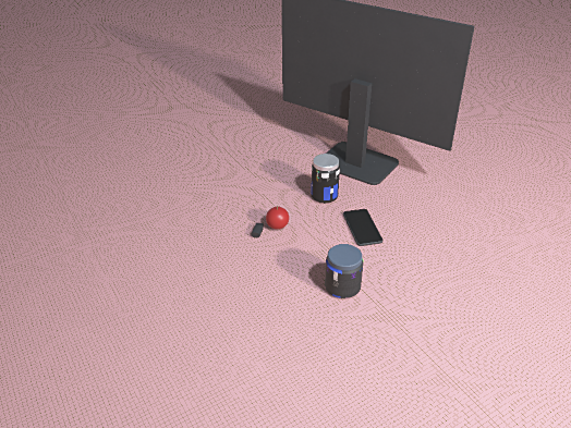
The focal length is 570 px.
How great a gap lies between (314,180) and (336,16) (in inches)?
17.85

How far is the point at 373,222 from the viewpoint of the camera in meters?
1.53

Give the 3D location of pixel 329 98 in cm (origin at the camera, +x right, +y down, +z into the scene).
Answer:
(13.3, -34.8, 171.4)

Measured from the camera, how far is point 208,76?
2317 mm

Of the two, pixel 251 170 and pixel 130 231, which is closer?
pixel 130 231

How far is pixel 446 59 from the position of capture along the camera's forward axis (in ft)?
4.72

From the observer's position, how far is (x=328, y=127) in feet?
6.46

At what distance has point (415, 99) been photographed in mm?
1548

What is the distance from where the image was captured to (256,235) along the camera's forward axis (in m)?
1.49

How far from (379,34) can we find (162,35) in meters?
1.50

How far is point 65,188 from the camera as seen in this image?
168.4cm

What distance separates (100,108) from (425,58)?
1212 mm

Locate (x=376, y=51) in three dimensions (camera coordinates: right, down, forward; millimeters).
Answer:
(248, -442, 1542)

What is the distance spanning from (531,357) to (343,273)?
42.4 cm

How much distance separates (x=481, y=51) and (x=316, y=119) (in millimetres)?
997

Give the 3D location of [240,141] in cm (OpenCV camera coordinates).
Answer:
(-15.0, -24.3, 190.1)

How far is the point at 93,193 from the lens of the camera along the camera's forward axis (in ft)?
5.46

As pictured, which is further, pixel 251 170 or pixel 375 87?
pixel 251 170

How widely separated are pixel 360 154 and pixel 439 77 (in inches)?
13.75

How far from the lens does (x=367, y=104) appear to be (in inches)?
63.91
